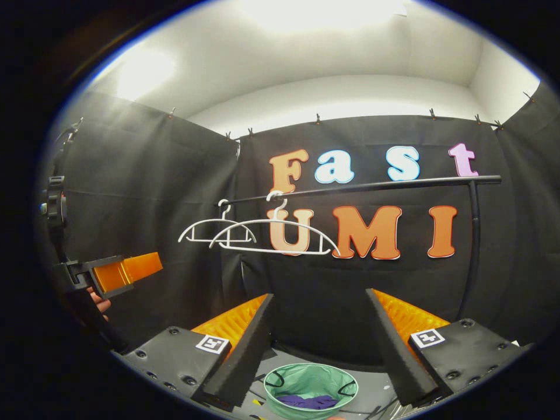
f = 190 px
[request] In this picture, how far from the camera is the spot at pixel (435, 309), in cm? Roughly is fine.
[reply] approximately 64 centimeters
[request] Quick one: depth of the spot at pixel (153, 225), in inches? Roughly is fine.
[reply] approximately 34 inches
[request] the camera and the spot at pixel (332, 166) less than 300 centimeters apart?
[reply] yes
